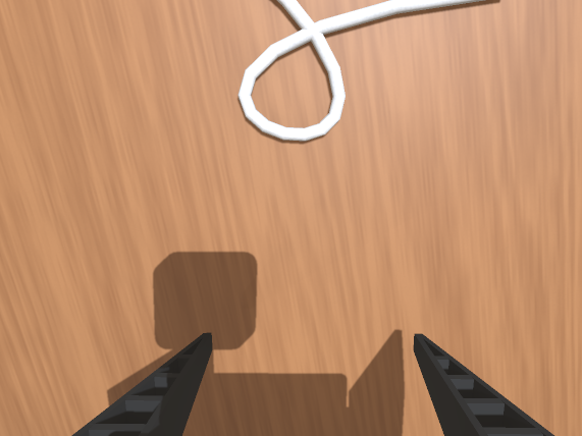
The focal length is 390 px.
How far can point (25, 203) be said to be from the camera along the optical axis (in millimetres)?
178

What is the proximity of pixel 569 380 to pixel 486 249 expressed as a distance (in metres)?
0.083

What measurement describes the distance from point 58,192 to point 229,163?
0.078m

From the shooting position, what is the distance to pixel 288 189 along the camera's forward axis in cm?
17.3

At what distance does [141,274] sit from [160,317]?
23 mm

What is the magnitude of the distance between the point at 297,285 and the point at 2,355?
149 mm

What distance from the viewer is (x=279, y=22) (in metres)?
0.156

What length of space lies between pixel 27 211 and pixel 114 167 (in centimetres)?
4.6

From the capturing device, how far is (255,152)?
0.554 feet

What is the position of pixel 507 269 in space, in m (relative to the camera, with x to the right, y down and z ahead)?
(0.100, 0.024, 0.178)

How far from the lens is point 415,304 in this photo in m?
0.184

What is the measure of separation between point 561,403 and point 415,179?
0.139 meters

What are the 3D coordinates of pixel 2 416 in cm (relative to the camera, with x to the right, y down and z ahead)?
(-14.7, 10.1, 20.7)

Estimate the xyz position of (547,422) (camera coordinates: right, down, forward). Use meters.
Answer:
(0.130, 0.104, 0.198)

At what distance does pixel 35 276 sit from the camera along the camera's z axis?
18.7 centimetres

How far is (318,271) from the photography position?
18.2cm

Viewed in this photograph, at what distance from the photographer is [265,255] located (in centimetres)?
18.0

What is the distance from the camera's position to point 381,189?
171 mm
